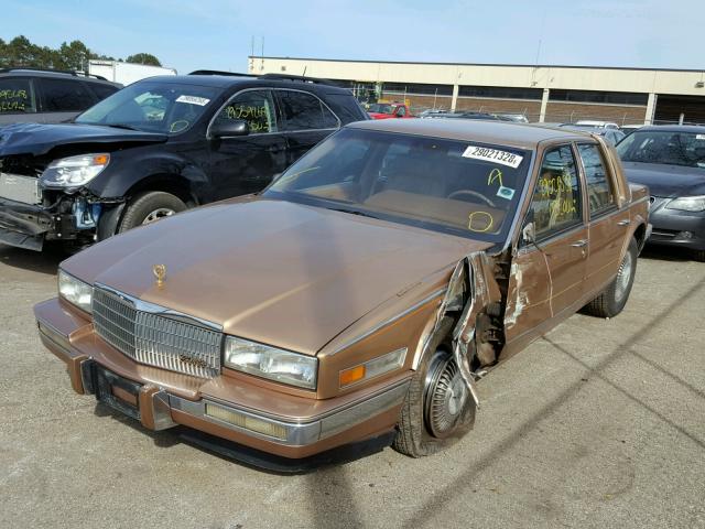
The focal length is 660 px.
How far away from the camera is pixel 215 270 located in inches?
121

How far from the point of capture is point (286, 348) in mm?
2619

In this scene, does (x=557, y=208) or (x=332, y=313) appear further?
(x=557, y=208)

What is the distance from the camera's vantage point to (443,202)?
4.05m

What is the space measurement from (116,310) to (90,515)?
0.89m

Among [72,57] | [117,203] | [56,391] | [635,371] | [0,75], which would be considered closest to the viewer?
[56,391]

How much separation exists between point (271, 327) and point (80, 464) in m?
1.25

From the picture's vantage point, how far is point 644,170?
9227mm

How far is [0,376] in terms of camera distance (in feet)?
13.0

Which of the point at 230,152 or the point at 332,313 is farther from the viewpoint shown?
the point at 230,152

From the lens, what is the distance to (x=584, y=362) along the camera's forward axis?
4.95m

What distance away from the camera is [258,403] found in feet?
8.60

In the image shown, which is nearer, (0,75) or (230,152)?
(230,152)

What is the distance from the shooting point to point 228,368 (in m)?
2.75

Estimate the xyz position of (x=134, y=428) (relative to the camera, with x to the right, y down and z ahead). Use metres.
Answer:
(-1.14, 0.86, 3.44)

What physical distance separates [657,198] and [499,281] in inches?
228

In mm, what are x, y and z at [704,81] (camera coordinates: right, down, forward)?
(26534, -13828, 49562)

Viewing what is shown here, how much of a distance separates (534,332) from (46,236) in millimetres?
4111

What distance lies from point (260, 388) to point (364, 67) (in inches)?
2428

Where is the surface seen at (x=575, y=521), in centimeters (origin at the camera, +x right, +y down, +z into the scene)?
(99, 115, 293)

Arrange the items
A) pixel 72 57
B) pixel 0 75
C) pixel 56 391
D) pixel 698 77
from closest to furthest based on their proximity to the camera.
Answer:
pixel 56 391
pixel 0 75
pixel 698 77
pixel 72 57

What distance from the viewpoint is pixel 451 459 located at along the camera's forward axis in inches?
133

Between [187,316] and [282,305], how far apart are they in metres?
0.41
